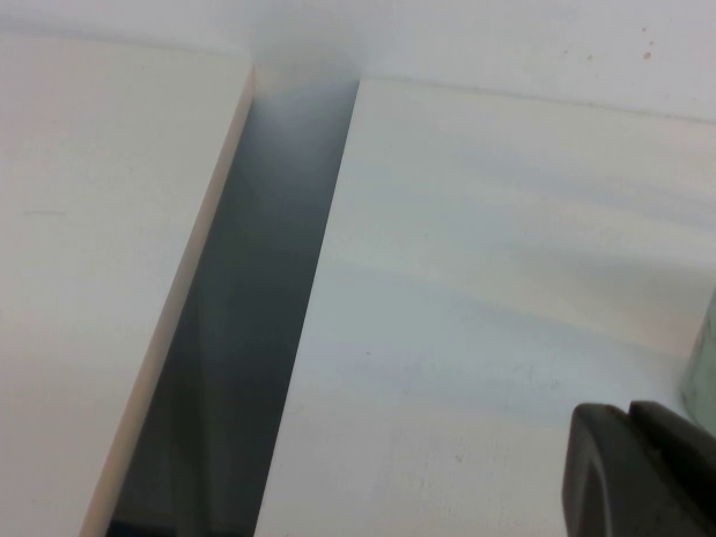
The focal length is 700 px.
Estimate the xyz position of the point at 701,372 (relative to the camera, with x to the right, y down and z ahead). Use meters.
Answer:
(0.159, 0.048, 0.328)

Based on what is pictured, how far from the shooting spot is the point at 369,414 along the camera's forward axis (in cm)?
32.8

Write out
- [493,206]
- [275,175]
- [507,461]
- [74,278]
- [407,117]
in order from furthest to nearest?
[275,175], [407,117], [493,206], [74,278], [507,461]

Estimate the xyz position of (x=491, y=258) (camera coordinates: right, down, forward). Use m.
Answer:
(0.082, -0.006, 0.431)

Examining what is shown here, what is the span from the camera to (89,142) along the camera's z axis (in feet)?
1.633

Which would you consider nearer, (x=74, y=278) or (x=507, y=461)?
(x=507, y=461)

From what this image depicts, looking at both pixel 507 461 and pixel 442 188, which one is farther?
pixel 442 188

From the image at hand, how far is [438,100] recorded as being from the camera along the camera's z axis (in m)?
0.600

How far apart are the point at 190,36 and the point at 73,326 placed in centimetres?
34.9

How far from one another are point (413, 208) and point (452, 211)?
2.6cm

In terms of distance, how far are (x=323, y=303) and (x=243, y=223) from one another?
1.194ft

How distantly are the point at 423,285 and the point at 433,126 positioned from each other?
0.659ft

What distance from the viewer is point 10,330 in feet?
1.150

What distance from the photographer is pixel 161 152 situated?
49.8cm

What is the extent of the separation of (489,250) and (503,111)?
0.201 meters

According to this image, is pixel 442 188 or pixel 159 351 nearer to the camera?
pixel 159 351

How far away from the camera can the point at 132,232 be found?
423mm

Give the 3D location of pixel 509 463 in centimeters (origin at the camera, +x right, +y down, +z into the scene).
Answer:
(6.8, 8.8, 31.4)

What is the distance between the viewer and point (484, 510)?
29.4 centimetres

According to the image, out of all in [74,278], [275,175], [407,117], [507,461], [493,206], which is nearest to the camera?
[507,461]

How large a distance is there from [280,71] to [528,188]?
0.257m

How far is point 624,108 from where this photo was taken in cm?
60.7

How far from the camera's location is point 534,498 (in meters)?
0.301
